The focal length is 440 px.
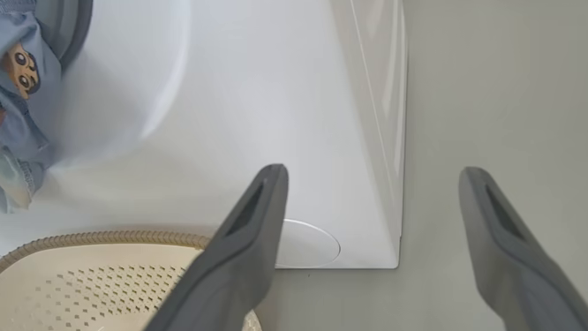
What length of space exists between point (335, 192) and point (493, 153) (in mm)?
275

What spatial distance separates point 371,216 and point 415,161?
0.199 meters

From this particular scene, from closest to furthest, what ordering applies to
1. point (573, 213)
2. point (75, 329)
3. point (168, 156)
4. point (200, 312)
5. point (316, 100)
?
1. point (200, 312)
2. point (316, 100)
3. point (168, 156)
4. point (573, 213)
5. point (75, 329)

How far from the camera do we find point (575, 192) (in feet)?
1.480

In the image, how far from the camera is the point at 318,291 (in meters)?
0.483

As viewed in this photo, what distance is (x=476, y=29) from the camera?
685mm

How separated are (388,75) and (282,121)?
159 millimetres

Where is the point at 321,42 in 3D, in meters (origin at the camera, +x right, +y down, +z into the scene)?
(0.016, -0.070, 0.244)

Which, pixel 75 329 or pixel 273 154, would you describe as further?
pixel 75 329

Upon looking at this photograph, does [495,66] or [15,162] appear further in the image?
[495,66]

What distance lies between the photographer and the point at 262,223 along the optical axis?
0.082 metres

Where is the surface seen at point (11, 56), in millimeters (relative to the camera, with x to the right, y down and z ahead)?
(-181, -71, 297)

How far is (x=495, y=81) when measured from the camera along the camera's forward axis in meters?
0.599

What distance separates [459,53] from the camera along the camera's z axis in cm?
65.8

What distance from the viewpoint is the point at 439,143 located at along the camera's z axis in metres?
0.555

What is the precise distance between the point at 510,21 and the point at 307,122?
56.8cm

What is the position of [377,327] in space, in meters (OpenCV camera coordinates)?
(0.084, 0.160, 0.438)

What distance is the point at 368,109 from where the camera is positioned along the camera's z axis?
299 mm

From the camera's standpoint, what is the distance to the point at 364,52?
282 millimetres

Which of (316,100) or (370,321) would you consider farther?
(370,321)

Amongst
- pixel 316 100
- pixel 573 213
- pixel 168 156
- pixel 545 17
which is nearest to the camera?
pixel 316 100

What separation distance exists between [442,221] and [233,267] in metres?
0.450

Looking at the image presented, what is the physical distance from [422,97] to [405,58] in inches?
2.52
